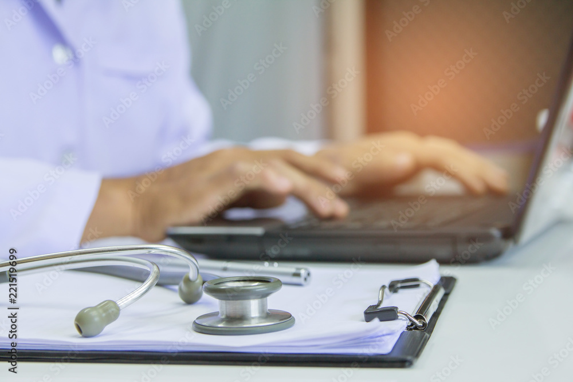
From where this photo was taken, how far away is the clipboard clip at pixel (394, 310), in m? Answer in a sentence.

The camera sees the clipboard clip at pixel (394, 310) at a depth of 0.34 meters.

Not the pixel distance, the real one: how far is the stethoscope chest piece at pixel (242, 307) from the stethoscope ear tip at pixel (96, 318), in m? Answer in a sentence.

A straight line from the stethoscope chest piece at pixel (242, 307) to the stethoscope ear tip at pixel (96, 318) would be 0.06 meters long.

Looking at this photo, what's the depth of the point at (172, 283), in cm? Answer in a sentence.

The point at (172, 283) sits 42 centimeters from the camera.

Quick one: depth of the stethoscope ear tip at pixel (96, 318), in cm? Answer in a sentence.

From the viewpoint of this photo, the stethoscope ear tip at pixel (96, 318) is 34 centimeters away.

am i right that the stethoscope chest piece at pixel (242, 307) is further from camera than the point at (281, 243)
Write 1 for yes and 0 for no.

0

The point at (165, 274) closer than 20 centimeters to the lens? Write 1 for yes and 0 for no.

0

